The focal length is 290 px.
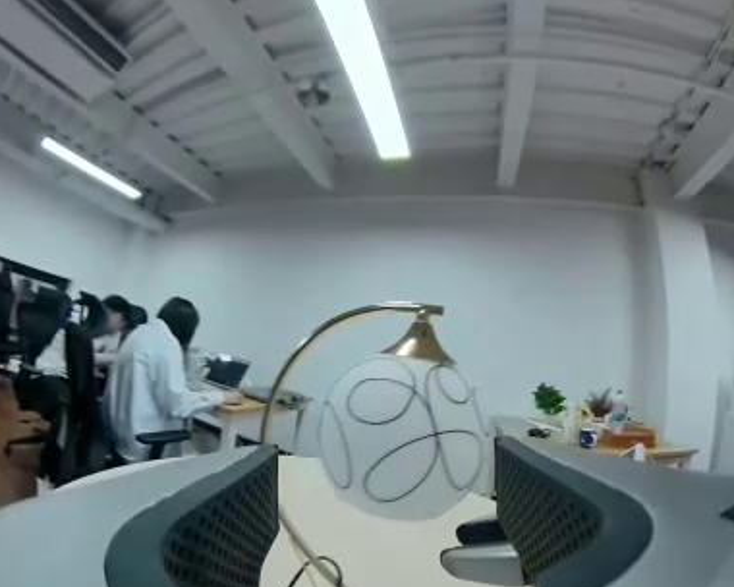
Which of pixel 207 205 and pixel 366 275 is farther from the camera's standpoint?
pixel 207 205

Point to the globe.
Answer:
[396, 437]

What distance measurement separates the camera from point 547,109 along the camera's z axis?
176.5cm

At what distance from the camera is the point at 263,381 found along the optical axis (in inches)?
107.68

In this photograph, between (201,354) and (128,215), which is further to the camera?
(128,215)

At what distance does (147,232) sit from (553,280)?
5.221m

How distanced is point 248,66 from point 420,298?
2.146 metres

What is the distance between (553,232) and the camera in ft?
7.275

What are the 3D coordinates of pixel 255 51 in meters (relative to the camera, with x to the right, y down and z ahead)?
(-0.768, -1.616, 1.585)

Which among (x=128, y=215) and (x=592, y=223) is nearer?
(x=592, y=223)

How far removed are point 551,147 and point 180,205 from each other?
14.755 ft

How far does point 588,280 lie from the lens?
6.730 ft

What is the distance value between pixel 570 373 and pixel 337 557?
228.4 centimetres

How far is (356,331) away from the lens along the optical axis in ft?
8.406

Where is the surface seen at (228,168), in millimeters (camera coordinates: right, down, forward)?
(-1667, -1489, 3224)

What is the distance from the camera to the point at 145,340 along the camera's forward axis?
113.3cm

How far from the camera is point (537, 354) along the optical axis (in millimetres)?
2065

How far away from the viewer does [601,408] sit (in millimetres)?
1554
